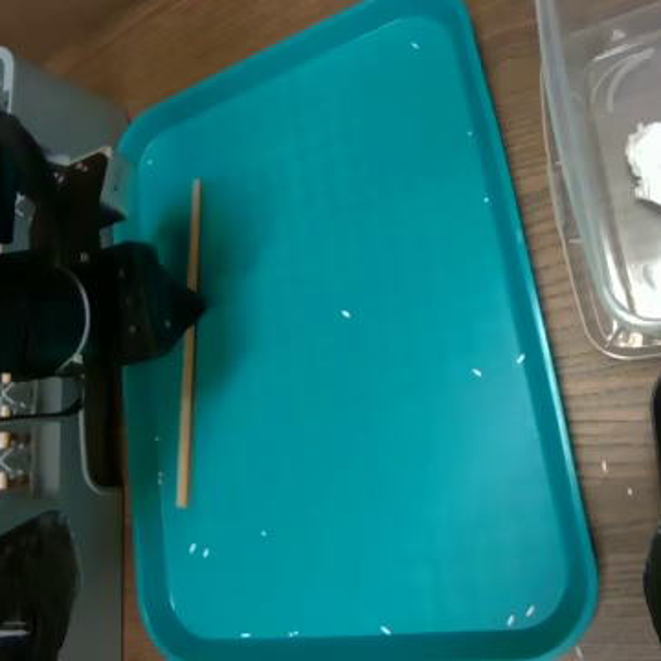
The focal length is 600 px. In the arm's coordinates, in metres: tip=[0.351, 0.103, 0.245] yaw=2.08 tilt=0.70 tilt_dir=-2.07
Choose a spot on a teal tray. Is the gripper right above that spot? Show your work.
Teal tray: pixel (382, 522)
Spot straight below the gripper: (550, 457)
Gap right in the image ≈ -0.099 m
Gap up in the image ≈ -0.042 m
Image right, in the arm's axes = (cos(yaw), sin(yaw)) = (cos(2.08), sin(2.08)) = (-0.487, 0.873)
Image up, in the arm's axes = (-sin(yaw), cos(yaw)) = (-0.873, -0.487)
Move = gap right × image right + gap up × image up = -0.099 × (-0.487, 0.873) + (-0.042) × (-0.873, -0.487) = (0.085, -0.066) m
Goal = tip + move = (0.351, 0.103) + (0.085, -0.066) = (0.436, 0.037) m
Length of the move = √(0.085² + (-0.066)²) = 0.108 m
Lined up (within 0.02 m)? 0.108 ≥ 0.02, so no
